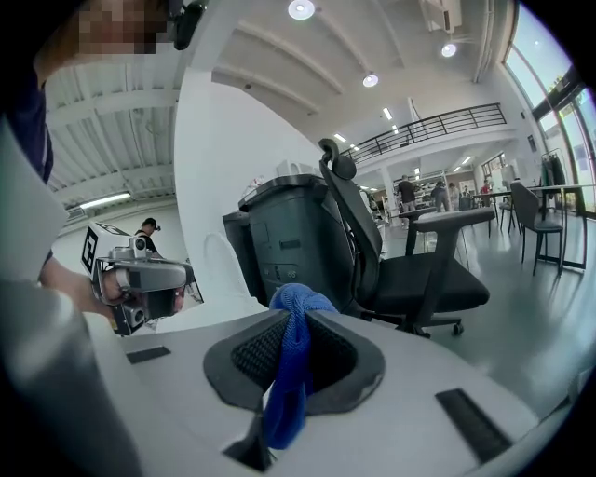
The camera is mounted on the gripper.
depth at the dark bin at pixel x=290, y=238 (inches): 27
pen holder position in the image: pen holder not found
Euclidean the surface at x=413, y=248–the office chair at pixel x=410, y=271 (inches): 11
